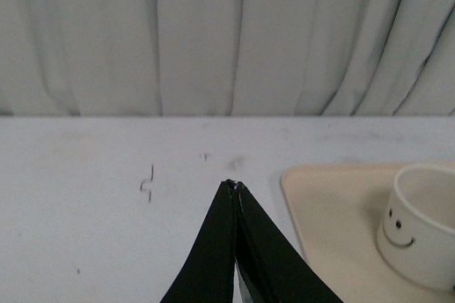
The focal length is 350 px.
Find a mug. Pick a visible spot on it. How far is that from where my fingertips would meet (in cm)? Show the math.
Where the fingertips would meet: pixel (224, 177), depth ≈ 10.2 cm
Mug: pixel (427, 226), depth ≈ 30.6 cm
Forward = object depth - fingertip depth = 30.6 - 10.2 = 20.4 cm
Right of the fingertips ≈ 19.7 cm
Down from the fingertips ≈ 8.7 cm
Distance = sqrt(forward^2 + right^2 + down^2) = sqrt(20.4^2 + 19.7^2 + 8.7^2) = 29.7 cm
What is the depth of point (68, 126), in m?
0.592
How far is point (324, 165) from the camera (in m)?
0.490
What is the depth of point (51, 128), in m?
0.587
